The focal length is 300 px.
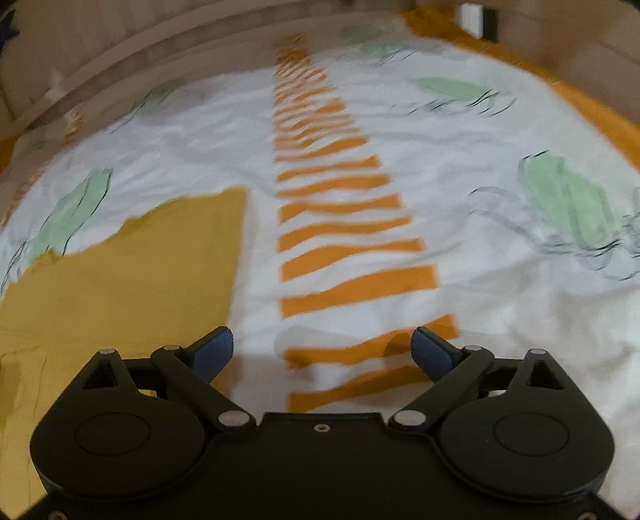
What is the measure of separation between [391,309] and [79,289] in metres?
0.26

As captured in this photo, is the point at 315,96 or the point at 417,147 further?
the point at 315,96

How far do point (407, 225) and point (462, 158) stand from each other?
0.335ft

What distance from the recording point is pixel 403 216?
202 mm

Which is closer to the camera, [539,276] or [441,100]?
[539,276]

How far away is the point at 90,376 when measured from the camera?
0.210 feet

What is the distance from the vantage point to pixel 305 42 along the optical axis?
2.184 ft

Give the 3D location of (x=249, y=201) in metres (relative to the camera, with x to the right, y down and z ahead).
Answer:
(-0.062, -0.051, 0.241)

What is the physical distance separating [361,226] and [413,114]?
7.36 inches

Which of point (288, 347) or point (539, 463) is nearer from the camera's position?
point (539, 463)

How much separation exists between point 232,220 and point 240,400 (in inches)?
5.37

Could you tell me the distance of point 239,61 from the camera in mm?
659

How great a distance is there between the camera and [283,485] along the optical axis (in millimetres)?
40

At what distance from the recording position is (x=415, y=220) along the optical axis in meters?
0.20

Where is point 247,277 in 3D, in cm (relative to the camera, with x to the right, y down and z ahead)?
(-5.0, 1.0, 19.1)

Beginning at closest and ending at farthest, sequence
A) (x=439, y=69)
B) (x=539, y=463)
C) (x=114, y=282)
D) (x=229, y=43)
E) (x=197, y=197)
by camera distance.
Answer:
(x=539, y=463), (x=114, y=282), (x=197, y=197), (x=439, y=69), (x=229, y=43)

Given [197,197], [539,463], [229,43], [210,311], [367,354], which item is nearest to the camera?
[539,463]

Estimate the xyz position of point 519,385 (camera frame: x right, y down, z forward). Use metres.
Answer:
(0.051, 0.032, 0.061)

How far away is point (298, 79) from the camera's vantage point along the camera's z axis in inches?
17.61

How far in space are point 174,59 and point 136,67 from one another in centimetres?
17.7

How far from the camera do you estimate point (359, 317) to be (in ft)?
0.51

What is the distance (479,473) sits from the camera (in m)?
0.04

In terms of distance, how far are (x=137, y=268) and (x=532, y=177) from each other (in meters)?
0.34
